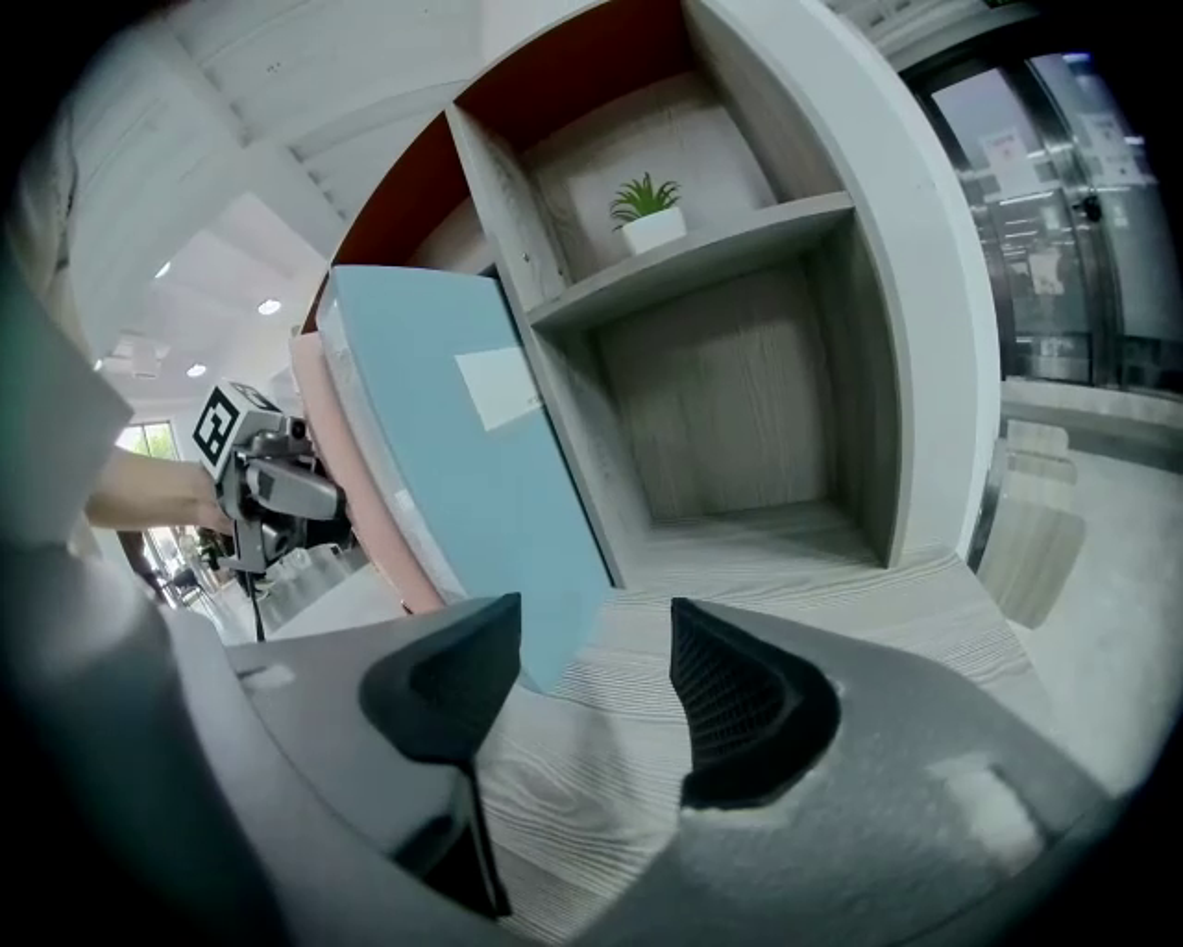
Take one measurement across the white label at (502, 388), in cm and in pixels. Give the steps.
True span: about 5.4 cm
Edge pixels: (487, 351), (514, 418)
Span in the image = sqrt((514 - 487)^2 + (418 - 351)^2) = 72 px
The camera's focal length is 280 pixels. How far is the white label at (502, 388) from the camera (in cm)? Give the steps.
Depth = focal length * true span / span in the image = 280 * 5.4 / 72 = 21.0 cm
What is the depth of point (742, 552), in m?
0.26
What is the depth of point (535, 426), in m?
0.22
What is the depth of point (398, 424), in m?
0.13
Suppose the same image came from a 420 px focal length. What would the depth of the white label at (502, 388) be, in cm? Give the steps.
Depth = focal length * true span / span in the image = 420 * 5.4 / 72 = 31.5 cm
